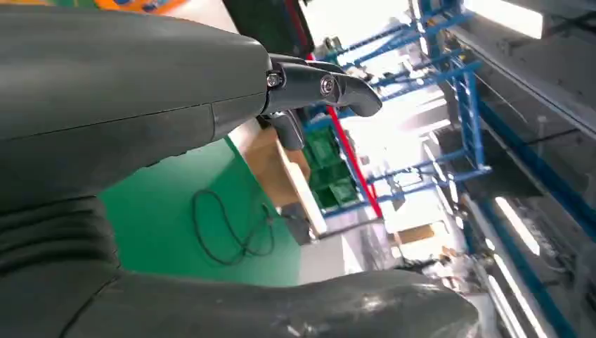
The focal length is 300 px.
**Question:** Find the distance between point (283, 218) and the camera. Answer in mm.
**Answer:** 1072 mm.

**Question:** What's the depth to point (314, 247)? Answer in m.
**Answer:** 2.040 m.

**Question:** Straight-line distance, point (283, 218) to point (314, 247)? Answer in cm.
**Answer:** 103.9 cm.

